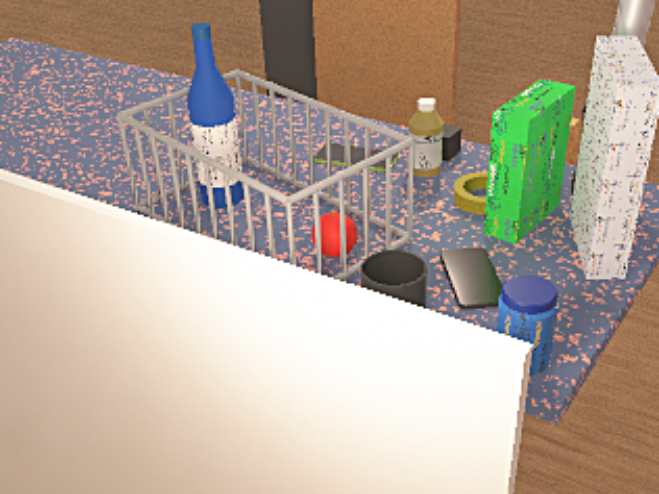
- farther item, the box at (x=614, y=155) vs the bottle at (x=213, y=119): bottle
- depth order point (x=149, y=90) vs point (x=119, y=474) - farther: point (x=149, y=90)
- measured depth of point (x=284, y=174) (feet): 5.2
